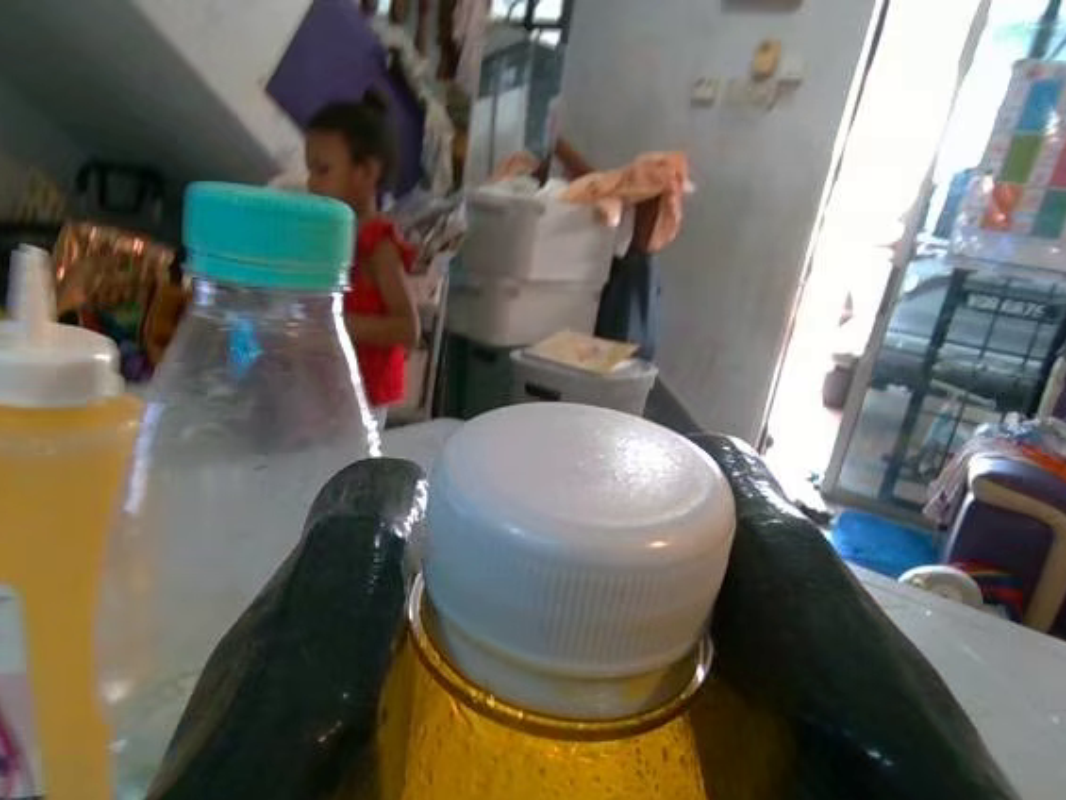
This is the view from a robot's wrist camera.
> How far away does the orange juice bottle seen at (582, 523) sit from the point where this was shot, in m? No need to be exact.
Roughly 0.06 m
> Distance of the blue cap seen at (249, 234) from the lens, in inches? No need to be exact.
Roughly 6 in
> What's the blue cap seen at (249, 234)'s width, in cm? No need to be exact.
Roughly 2 cm
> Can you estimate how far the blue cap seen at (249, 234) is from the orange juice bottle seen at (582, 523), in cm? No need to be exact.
Roughly 11 cm
